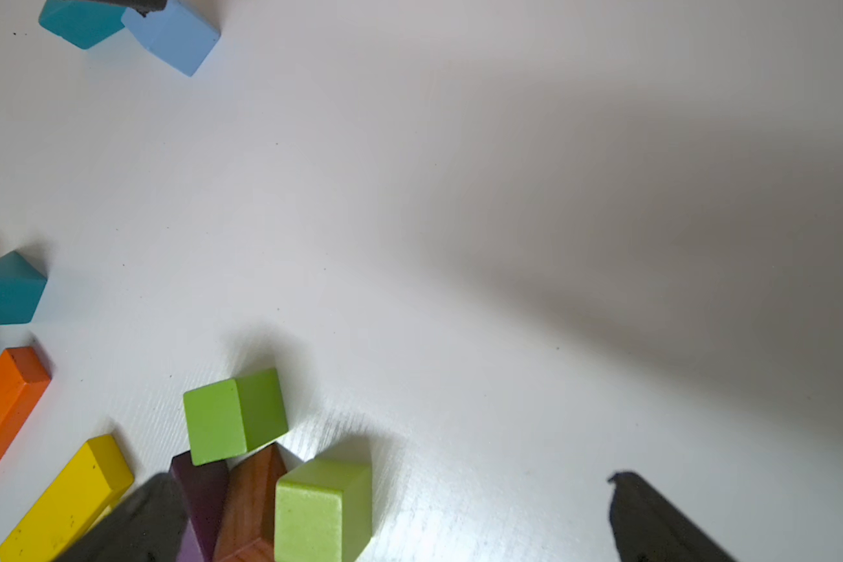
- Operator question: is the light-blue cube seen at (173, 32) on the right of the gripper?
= no
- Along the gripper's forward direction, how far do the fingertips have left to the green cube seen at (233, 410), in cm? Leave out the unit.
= 7.3
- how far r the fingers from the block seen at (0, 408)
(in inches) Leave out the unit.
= 10.8
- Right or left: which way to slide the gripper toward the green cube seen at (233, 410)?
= left
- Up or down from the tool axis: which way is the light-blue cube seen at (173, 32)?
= up
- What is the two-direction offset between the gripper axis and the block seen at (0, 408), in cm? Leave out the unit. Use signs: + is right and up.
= (-22.3, -9.8)
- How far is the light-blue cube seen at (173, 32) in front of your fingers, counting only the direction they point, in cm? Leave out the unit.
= 19.1
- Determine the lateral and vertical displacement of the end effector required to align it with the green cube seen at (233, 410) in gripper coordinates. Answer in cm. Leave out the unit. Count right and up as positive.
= (-6.3, -4.8)
